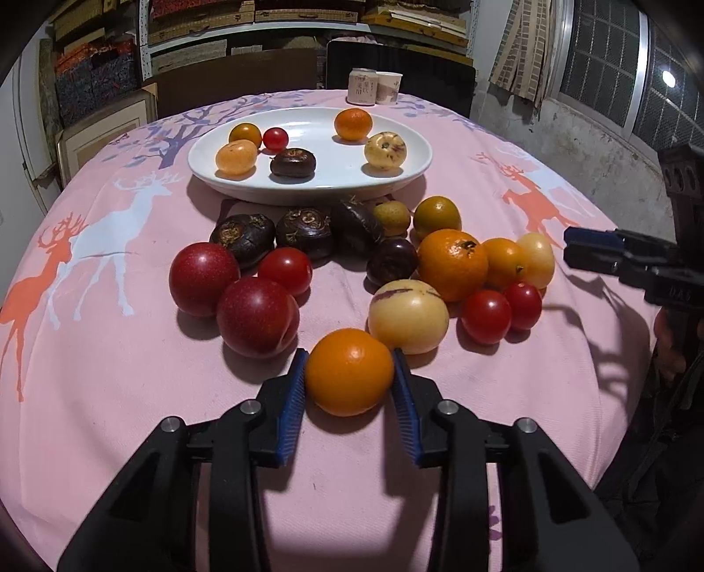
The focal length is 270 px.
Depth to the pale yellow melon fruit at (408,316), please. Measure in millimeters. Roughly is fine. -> About 118 mm.
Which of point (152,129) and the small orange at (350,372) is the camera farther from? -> Point (152,129) is farther.
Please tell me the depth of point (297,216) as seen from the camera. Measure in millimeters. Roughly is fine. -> Close to 169 mm.
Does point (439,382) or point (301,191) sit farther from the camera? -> The more distant is point (301,191).
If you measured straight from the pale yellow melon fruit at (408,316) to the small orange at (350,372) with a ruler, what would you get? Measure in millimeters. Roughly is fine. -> They're about 39 mm apart.
